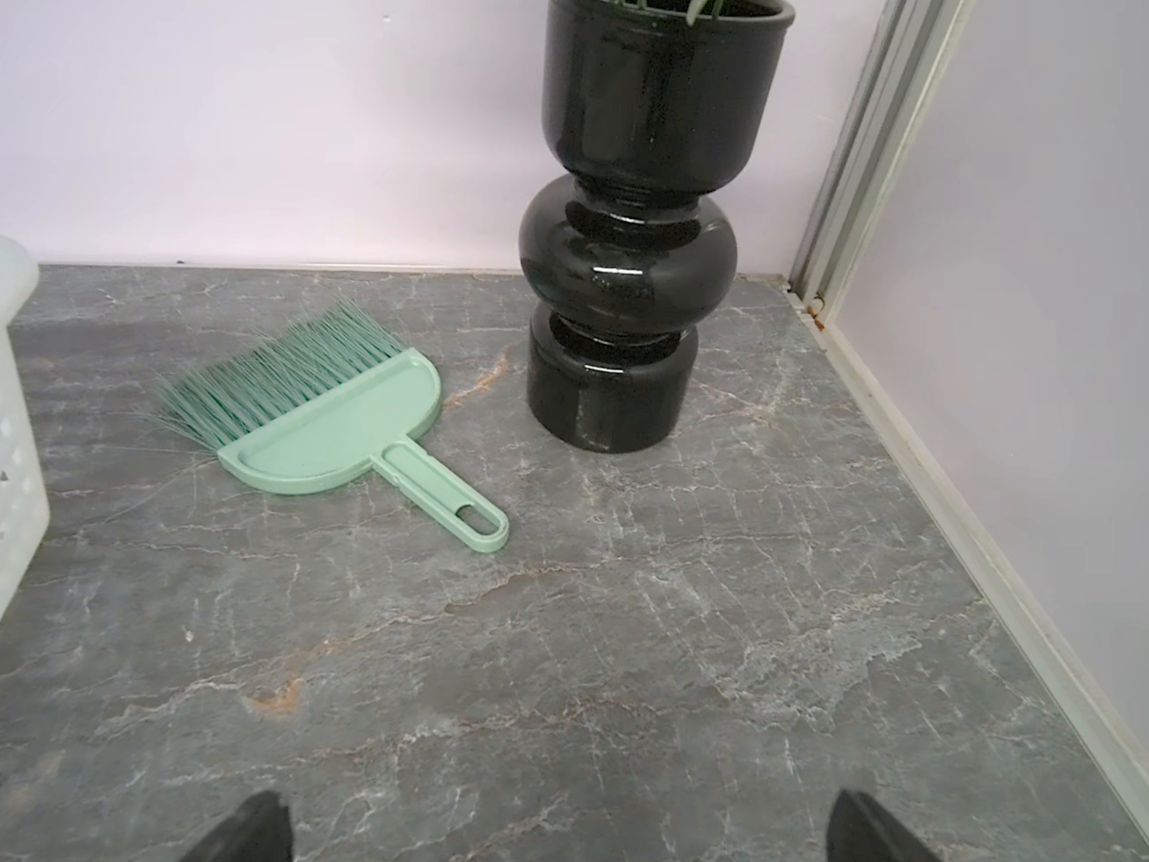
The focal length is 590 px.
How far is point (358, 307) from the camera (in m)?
0.393
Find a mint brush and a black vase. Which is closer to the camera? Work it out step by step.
Mint brush: at (313, 409), depth ≈ 31.0 cm
Black vase: at (658, 86), depth ≈ 20.4 cm
Depths: 20.4 < 31.0
Closer to the camera: black vase
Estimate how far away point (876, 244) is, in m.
0.409
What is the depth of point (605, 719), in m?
0.223
